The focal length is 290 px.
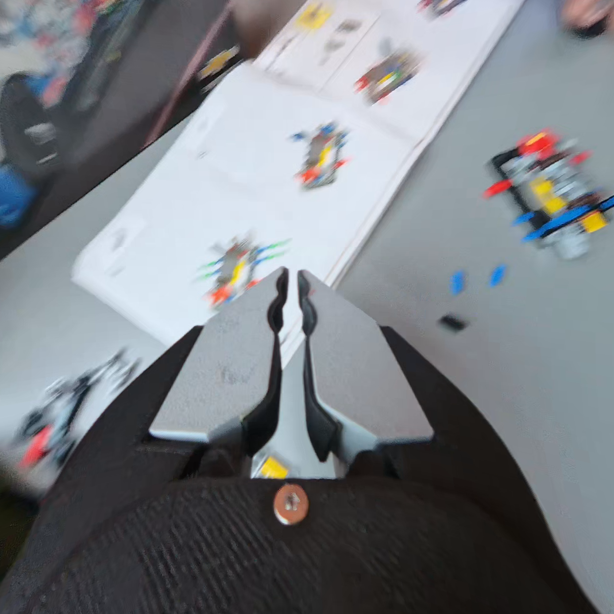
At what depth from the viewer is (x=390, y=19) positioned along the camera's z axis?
29.9 centimetres

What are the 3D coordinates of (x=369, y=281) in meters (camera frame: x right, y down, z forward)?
(0.049, -0.022, 0.240)

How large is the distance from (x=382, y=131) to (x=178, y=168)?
0.610 ft

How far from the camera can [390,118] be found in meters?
0.271

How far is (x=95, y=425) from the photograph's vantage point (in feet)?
0.213

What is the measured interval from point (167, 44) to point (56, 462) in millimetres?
328

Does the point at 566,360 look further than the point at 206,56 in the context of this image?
No

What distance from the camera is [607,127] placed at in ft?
0.893

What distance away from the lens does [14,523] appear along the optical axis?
0.659ft

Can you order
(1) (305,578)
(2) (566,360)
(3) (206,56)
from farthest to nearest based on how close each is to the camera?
(3) (206,56), (2) (566,360), (1) (305,578)

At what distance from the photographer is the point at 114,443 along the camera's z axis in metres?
0.062

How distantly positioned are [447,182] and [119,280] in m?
0.294

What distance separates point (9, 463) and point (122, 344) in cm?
11.2

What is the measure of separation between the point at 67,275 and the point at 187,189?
126 mm

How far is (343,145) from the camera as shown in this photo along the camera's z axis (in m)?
0.260

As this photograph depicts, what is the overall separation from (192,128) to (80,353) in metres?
0.219

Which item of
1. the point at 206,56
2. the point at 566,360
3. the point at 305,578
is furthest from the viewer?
the point at 206,56

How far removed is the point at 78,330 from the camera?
0.231 m

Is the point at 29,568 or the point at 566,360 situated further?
the point at 566,360

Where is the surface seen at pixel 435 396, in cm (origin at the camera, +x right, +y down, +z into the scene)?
(3.1, 2.2, 7.5)

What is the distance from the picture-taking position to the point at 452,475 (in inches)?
2.35

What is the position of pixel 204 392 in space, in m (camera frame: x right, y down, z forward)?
(-0.026, 0.021, 0.073)
